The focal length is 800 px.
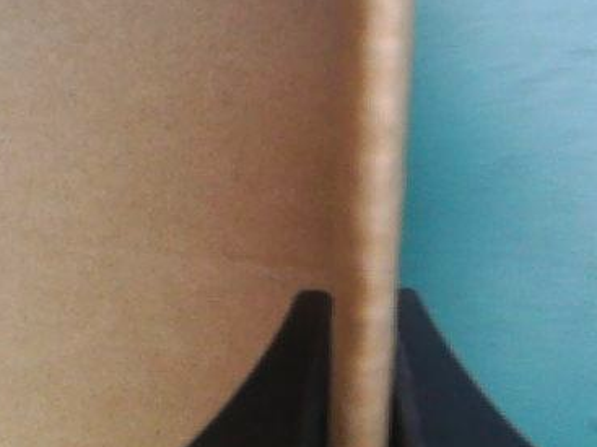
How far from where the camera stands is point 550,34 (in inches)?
7.53

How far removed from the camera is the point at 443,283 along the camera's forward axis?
21.1 cm

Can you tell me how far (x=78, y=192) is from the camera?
0.176 metres

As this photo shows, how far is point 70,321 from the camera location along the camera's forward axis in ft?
0.606

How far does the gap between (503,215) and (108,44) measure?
105 mm

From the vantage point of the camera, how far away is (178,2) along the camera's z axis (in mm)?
162

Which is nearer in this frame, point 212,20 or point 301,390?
point 301,390

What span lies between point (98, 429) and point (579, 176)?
0.425ft

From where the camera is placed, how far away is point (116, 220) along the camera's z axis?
6.96 inches

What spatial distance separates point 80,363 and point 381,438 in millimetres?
111

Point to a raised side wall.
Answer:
[378,30]

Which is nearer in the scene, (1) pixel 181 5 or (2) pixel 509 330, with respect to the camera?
(1) pixel 181 5

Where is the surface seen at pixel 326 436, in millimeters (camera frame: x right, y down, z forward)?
(3, 22, 86)

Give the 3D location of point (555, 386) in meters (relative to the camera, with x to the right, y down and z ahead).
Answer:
(0.068, 0.043, 0.214)

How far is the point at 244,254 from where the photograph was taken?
0.576 feet

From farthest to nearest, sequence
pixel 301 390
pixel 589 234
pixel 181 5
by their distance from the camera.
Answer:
pixel 589 234, pixel 181 5, pixel 301 390

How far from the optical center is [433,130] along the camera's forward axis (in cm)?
20.1

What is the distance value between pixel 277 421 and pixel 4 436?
0.130m
